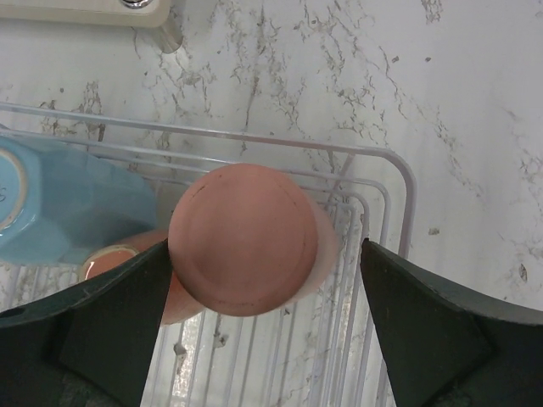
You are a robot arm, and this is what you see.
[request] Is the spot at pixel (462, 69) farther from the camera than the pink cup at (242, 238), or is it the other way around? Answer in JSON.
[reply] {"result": "spot at pixel (462, 69)"}
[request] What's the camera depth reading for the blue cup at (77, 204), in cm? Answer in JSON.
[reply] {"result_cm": 18.8}
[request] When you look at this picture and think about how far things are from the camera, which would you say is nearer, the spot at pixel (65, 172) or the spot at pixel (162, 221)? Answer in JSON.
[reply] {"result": "spot at pixel (65, 172)"}
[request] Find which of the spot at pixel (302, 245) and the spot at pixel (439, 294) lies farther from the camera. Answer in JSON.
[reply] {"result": "spot at pixel (302, 245)"}
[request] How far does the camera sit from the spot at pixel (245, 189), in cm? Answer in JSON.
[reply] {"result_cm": 13.1}
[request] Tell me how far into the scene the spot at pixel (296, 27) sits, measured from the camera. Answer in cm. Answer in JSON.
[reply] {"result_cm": 29.8}
